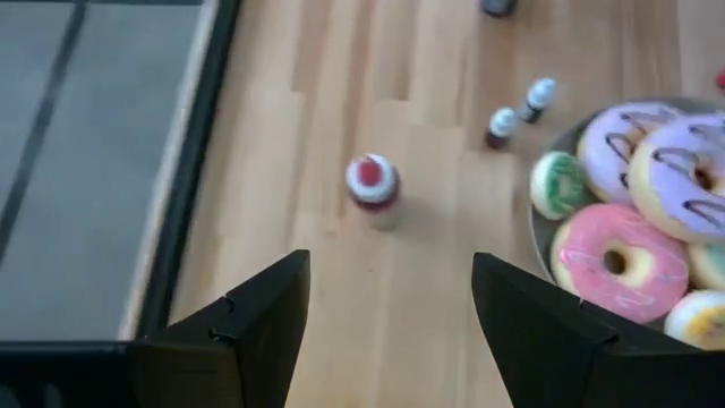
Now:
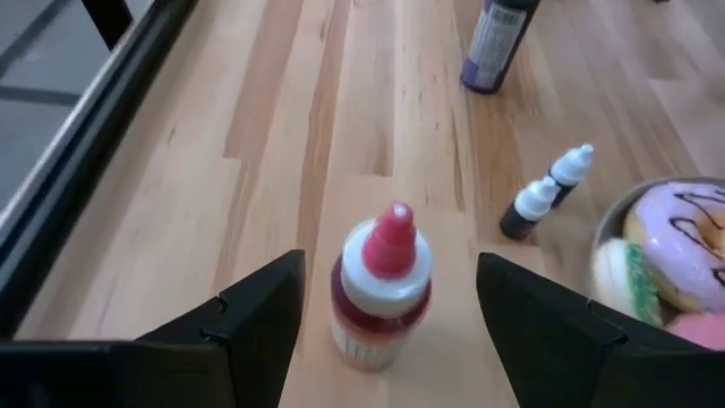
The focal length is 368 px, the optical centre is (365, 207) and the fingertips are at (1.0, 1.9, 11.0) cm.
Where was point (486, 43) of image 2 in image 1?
out of view
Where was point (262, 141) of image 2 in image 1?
[316, 76]
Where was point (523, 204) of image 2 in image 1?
[494, 127]
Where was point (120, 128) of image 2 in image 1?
[220, 79]
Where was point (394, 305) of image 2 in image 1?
[377, 198]
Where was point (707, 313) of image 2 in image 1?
[609, 203]
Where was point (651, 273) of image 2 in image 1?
[580, 176]
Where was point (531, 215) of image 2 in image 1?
[500, 134]
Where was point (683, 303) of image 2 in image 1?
[599, 195]
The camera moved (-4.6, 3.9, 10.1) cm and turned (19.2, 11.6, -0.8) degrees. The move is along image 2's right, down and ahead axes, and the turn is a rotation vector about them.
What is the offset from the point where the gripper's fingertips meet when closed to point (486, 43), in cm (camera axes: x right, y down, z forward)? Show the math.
Match in image 1: out of view, so can't triangulate
Depth by eye ~ 26.0 cm
Right of the camera = (x - centre x) * depth / focal length = (486 - 365) * 26.0 / 368 = 8.5 cm
Down from the camera = (y - centre y) * depth / focal length = (43 - 207) * 26.0 / 368 = -11.6 cm
Offset = (right, down, depth) - fingertips = (8.5, -11.6, 26.0) - (1.0, 1.9, 11.0) = (7.5, -13.5, 15.0) cm
If I closed now, would that point be between the fingertips? no
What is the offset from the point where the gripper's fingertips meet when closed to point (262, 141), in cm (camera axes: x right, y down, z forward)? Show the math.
Match in image 1: (316, 76)
Lens distortion: small
Without the rotation = (316, 76) rotated by (-19.2, -11.6, 0.8) degrees = (243, 201)
Shift in y = 201 - 141 = 60 px
Pixels from centre = 201 - 207 = -6 px
Depth = (focal length * move down - pixels from centre * move ahead) / shift = (368 * 3.9 - (-6) * 10.1) / 60 = (1435.2 - (-60.6)) / 60 = 1495.8 / 60 = 24.9 cm
Right of the camera = (x - centre x) * depth / focal length = (262 - 365) * 24.9 / 368 = -7.0 cm
Down from the camera = (y - centre y) * depth / focal length = (141 - 207) * 24.9 / 368 = -4.5 cm
Offset = (right, down, depth) - fingertips = (-7.0, -4.5, 24.9) - (1.0, 1.9, 11.0) = (-8.0, -6.4, 13.9) cm
If I closed now, would that point be between the fingertips? no
